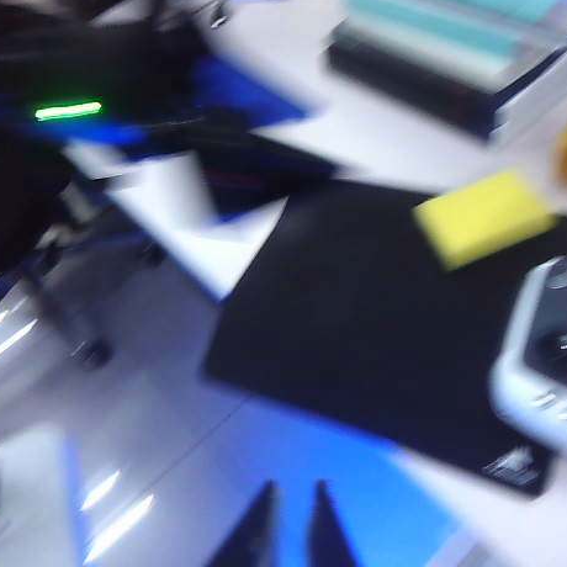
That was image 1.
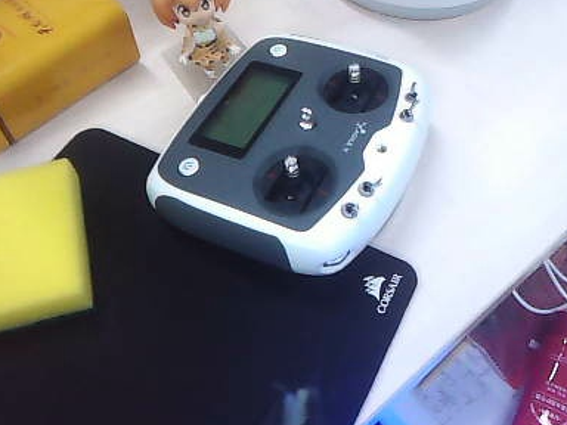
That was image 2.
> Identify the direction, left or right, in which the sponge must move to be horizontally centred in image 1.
Left
